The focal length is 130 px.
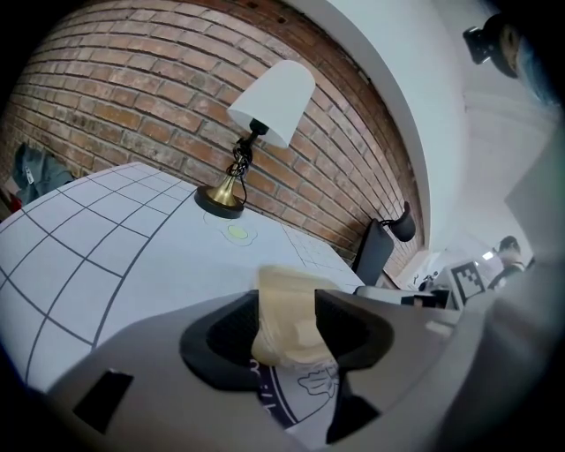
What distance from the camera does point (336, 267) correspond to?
1.413ft

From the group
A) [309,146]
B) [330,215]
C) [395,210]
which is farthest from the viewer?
[395,210]

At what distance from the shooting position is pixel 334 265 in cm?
43.1

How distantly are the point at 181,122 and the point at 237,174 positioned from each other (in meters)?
0.244

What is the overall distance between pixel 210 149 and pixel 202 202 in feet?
0.605

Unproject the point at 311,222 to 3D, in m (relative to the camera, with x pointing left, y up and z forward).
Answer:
(-0.121, 0.015, 0.579)

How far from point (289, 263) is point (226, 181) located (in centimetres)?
24.3

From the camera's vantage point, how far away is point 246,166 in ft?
0.976

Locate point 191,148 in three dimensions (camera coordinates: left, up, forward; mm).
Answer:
(266, 221, 307)

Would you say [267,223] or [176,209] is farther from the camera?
[267,223]

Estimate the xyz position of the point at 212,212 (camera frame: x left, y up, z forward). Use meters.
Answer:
(0.158, 0.029, 0.274)

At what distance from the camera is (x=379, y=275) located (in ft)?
2.624

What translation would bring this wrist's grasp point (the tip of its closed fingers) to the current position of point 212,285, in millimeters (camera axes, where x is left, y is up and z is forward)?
(96, -21, 35)

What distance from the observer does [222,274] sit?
0.554ft

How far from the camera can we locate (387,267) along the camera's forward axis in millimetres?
1321

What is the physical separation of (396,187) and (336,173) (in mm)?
527

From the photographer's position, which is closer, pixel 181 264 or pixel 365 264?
pixel 181 264

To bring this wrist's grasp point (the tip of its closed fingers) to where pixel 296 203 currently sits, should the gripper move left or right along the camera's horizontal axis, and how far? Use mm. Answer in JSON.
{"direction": "right", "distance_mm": 40}

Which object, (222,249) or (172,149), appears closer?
(222,249)

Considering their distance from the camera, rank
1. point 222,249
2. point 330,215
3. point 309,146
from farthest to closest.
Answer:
point 330,215
point 309,146
point 222,249

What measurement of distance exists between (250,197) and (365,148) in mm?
533

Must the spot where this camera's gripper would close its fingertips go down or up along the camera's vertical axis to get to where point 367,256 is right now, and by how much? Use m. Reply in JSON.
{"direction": "down", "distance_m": 0.106}

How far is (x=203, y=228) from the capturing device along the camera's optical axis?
0.725ft

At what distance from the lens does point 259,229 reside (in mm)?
348

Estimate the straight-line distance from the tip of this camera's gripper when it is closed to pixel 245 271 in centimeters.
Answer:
11.2

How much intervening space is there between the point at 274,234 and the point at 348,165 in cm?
42.0

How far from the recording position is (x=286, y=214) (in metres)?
0.519
